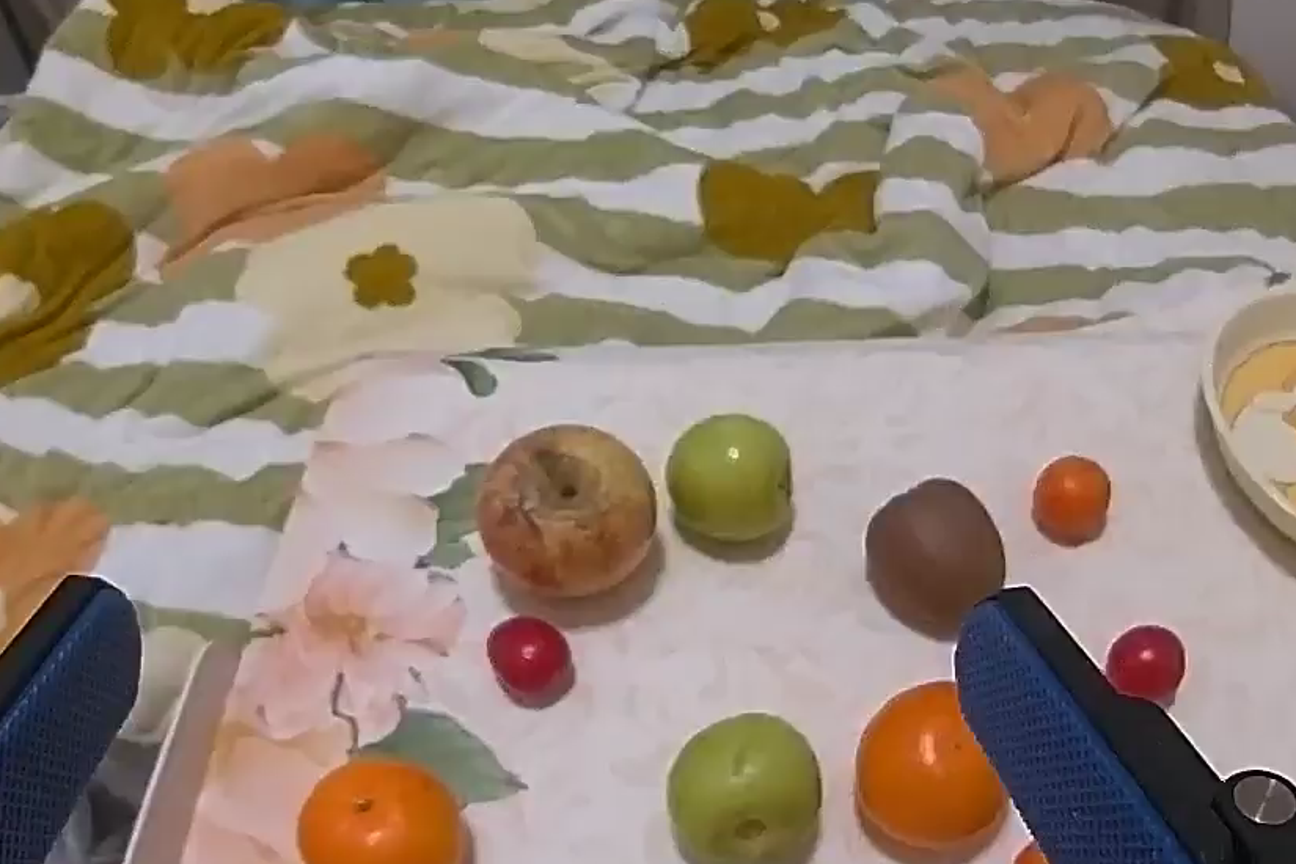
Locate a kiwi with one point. column 933, row 553
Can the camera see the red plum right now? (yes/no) yes
